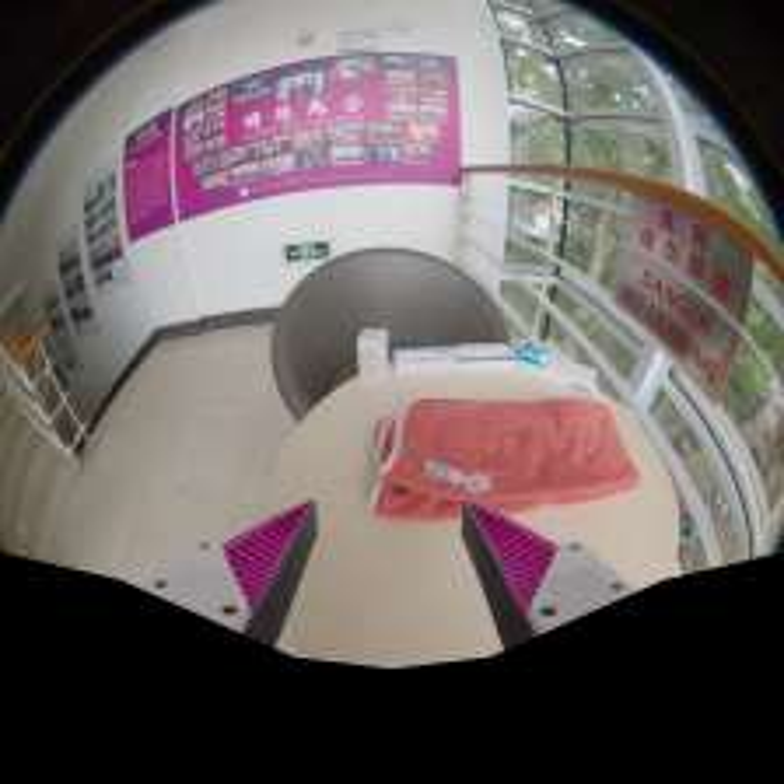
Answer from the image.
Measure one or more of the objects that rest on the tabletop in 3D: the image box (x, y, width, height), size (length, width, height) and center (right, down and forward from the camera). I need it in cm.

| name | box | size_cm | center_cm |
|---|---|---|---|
| red folded towel | [371, 399, 269, 123] | [35.7, 17.1, 3.6] | [15.9, 7.3, 36.4] |

